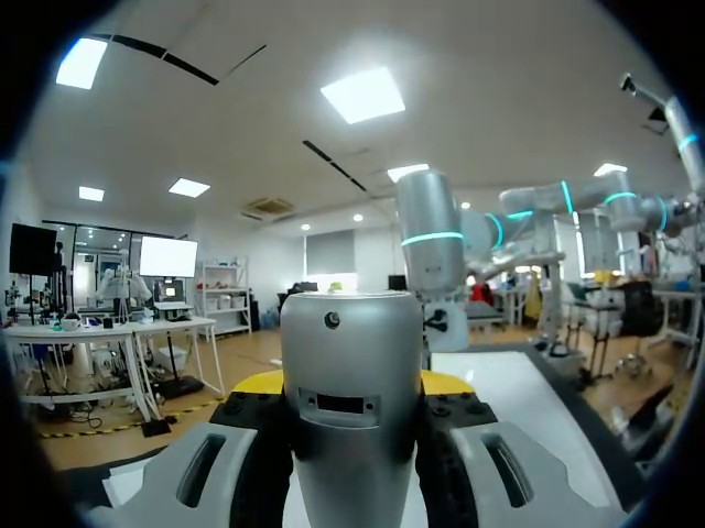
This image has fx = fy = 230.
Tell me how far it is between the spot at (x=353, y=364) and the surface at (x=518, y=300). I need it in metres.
~5.3 m
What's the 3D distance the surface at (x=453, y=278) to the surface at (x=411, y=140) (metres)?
~2.6 m
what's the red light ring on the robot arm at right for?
The light rings on that arm are cyan, not red, and the photo doesn't show what they're for.
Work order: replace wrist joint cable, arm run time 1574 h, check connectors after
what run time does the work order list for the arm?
The work order lists a run time of 1574 h.
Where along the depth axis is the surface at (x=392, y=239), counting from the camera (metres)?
~5.2 m
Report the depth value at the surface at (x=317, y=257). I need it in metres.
~5.8 m
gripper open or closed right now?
looks open, jaws apart
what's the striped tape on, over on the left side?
on the floor
